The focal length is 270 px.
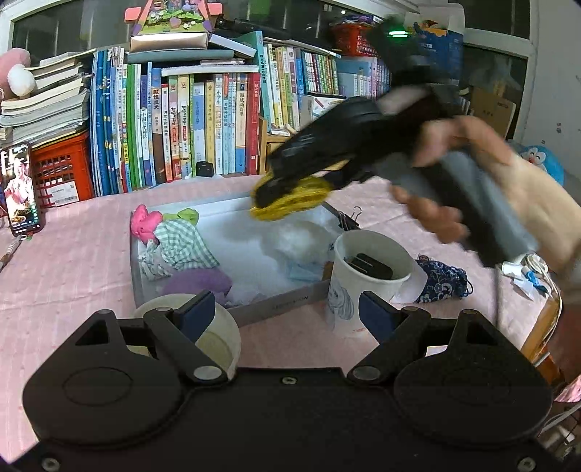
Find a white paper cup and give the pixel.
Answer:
(370, 272)

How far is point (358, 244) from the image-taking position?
0.846 feet

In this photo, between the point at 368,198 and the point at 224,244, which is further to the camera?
the point at 368,198

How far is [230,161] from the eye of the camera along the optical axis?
588 millimetres

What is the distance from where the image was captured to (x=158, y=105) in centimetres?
44.4

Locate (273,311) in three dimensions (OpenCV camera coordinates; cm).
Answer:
(-1.5, 8.1, 25.7)

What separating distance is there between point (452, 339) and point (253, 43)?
60.4cm

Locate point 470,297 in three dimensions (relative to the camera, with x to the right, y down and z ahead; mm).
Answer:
(254, 97, 310)

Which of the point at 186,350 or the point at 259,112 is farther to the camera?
the point at 259,112

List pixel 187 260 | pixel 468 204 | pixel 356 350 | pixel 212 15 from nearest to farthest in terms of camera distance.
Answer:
pixel 468 204 < pixel 356 350 < pixel 187 260 < pixel 212 15

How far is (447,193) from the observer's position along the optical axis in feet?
0.398

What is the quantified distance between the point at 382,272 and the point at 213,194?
353 millimetres

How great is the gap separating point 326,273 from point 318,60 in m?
0.532

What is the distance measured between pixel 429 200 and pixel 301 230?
0.668 feet

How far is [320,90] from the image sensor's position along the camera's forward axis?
61.2cm

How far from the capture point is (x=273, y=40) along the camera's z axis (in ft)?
1.652

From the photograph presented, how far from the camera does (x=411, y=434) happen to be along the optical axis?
3.7cm

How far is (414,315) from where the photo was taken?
3.44 inches
